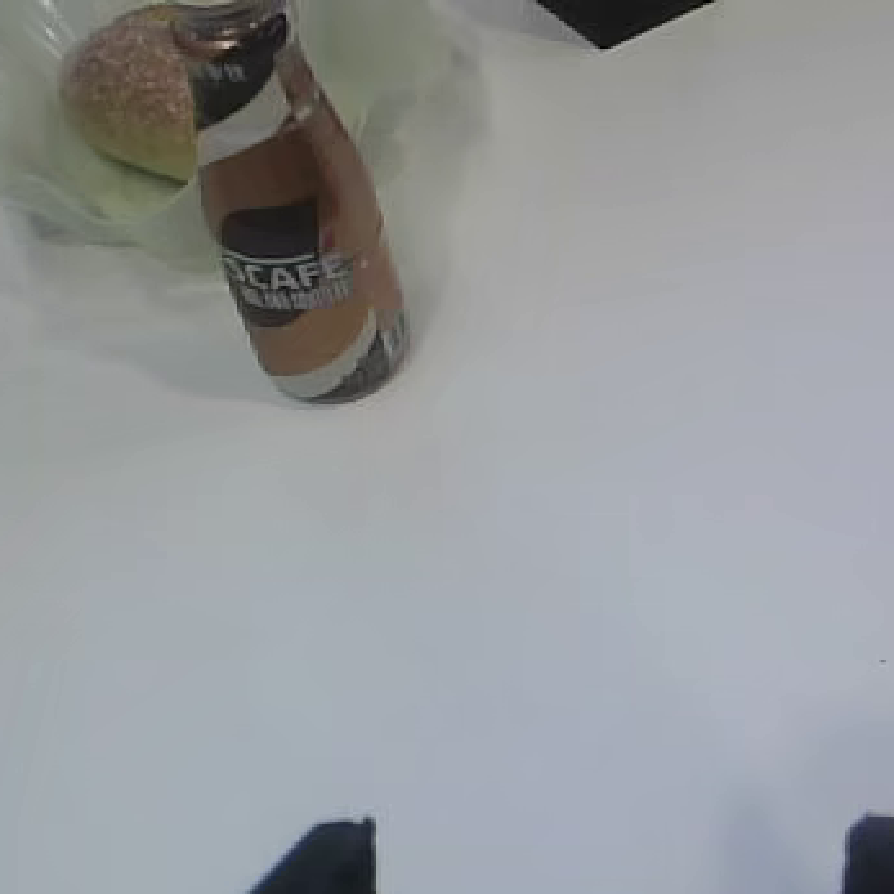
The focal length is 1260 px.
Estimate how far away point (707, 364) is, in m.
0.47
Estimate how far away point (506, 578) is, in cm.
41.4
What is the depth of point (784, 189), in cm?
52.3
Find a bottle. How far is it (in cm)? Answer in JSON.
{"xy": [289, 204], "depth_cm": 40.3}
